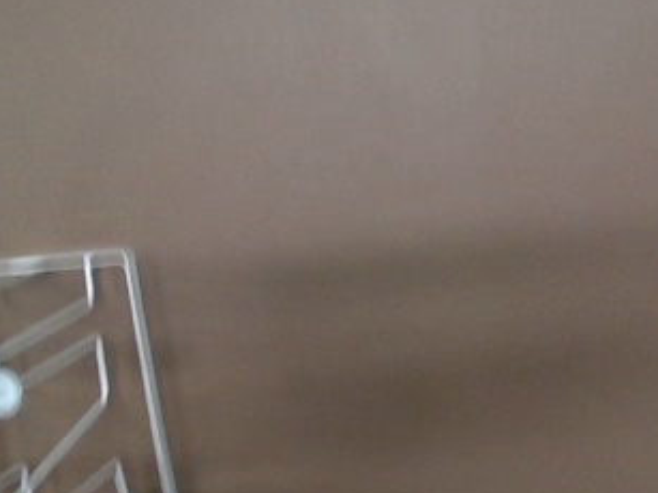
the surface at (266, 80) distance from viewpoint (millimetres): 514
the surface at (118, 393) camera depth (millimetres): 562
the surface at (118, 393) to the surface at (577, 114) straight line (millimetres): 345
